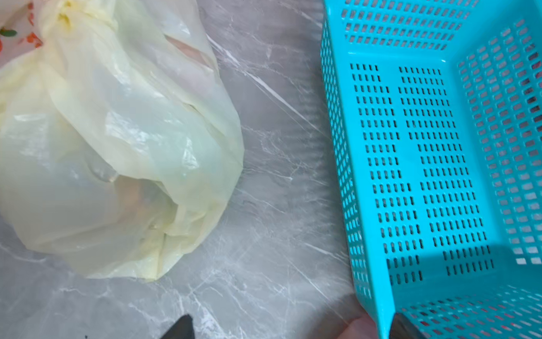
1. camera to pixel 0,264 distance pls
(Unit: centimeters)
I'd say 23.5 cm.
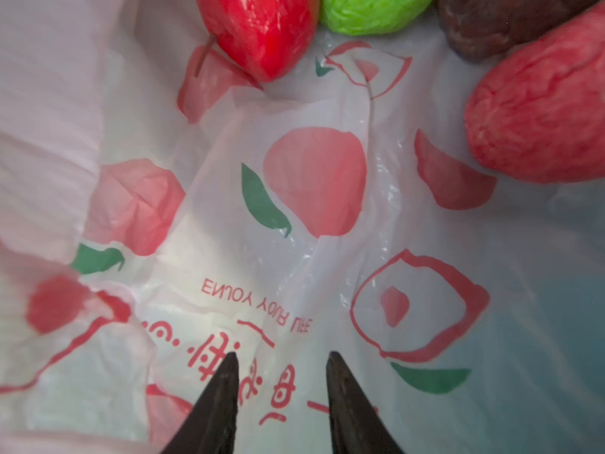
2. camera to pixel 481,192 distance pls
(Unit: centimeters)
I'd say 16.8 cm.
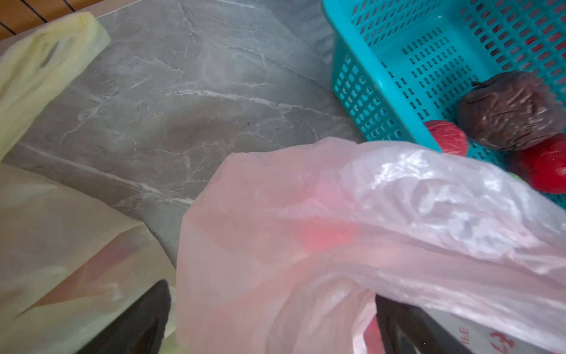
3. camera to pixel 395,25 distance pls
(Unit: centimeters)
I'd say 25.5 cm.
